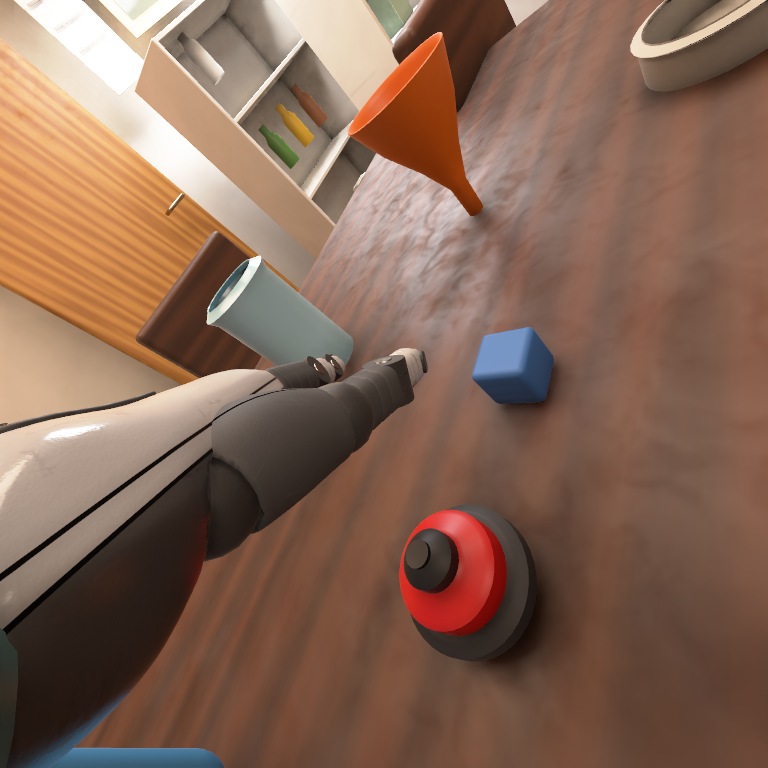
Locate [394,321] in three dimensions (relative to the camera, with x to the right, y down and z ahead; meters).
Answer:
(0.011, -0.064, 0.398)

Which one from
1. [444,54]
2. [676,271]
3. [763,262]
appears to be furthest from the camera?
[444,54]

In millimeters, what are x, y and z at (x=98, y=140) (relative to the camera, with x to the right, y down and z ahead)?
(-1168, -996, 1593)

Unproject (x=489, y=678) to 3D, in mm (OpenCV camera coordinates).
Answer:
(47, 131, 173)

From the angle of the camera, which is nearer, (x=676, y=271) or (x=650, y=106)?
(x=676, y=271)

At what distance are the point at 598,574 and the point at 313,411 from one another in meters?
0.15

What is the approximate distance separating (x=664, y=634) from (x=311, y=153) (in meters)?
2.51

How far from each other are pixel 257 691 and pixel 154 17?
265.0 centimetres

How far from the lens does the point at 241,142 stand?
5.392 ft

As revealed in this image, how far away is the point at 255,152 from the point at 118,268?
0.75m

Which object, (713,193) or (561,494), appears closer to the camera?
(561,494)

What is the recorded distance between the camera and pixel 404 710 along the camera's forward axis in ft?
0.62

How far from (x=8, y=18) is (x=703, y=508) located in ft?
8.79

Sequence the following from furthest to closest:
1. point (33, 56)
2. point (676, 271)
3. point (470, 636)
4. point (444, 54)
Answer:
point (33, 56) > point (444, 54) > point (676, 271) > point (470, 636)

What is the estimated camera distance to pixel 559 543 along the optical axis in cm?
18.3

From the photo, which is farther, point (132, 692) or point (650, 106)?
point (132, 692)

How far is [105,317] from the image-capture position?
1.56m

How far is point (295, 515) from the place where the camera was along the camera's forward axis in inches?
13.18

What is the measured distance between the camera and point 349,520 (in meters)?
0.29

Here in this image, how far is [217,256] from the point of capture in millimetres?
1016

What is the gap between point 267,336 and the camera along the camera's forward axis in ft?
1.23

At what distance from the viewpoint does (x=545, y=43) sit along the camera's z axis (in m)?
0.52

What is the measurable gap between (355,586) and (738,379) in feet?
0.76
